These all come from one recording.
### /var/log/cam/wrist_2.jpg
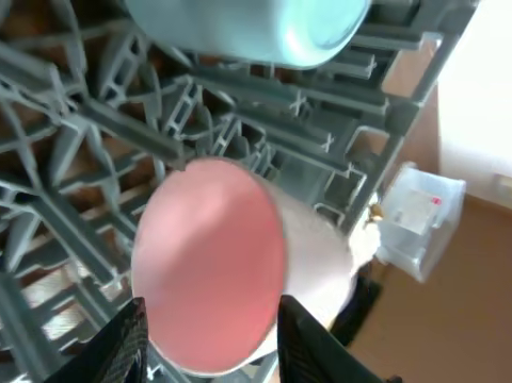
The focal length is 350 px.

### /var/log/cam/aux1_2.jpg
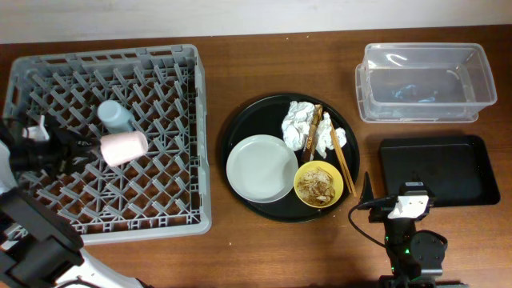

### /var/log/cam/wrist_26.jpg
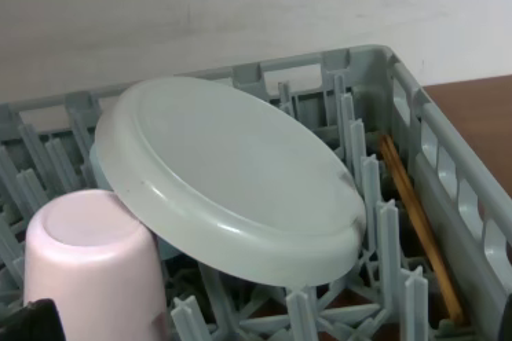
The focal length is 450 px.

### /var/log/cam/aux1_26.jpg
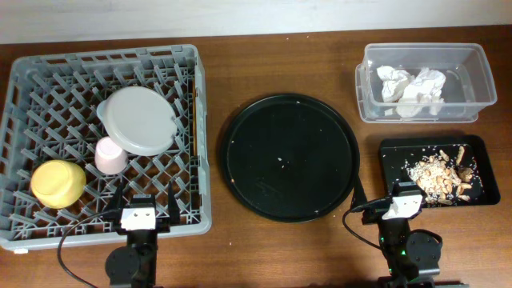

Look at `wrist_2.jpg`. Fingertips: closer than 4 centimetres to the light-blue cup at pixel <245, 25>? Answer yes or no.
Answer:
No
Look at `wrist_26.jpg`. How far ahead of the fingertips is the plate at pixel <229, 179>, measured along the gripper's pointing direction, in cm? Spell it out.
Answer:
Fifteen centimetres
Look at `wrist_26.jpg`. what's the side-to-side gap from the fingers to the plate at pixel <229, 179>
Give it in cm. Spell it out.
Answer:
Left three centimetres
